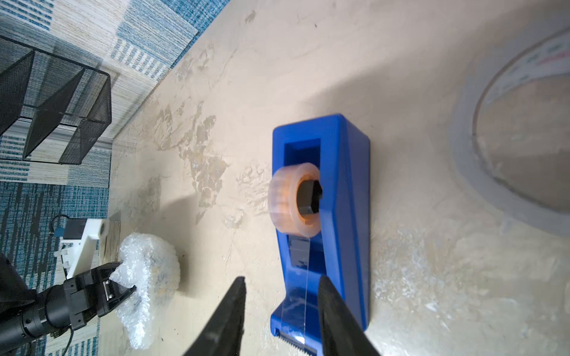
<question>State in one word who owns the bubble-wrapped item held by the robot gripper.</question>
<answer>Unknown</answer>
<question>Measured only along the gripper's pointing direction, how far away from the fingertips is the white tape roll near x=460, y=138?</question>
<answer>3.0 in more.</answer>
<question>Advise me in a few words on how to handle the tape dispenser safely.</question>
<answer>Avoid touching its serrated cutting edge.</answer>
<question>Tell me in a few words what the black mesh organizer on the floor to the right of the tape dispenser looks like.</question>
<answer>The mesh organizer is on the left, not the right.</answer>
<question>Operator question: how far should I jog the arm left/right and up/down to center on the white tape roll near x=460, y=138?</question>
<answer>The move is 5.0 in right and 1.8 in up.</answer>
